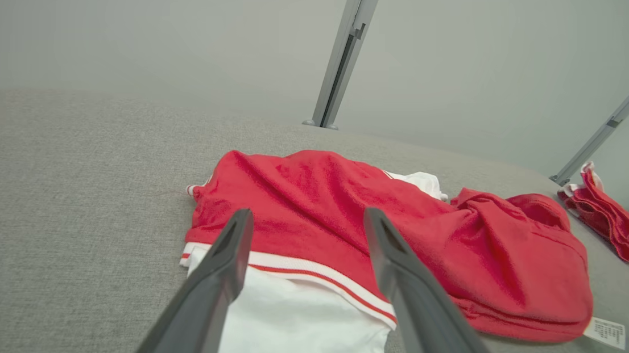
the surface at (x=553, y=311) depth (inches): 8
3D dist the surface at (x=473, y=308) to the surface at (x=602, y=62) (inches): 41
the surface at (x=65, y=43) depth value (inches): 23
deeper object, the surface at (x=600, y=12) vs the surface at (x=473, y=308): surface at (x=600, y=12)
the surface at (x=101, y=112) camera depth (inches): 13
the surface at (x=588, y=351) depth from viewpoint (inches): 9
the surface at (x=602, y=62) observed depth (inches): 32
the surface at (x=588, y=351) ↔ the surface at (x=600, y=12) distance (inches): 37
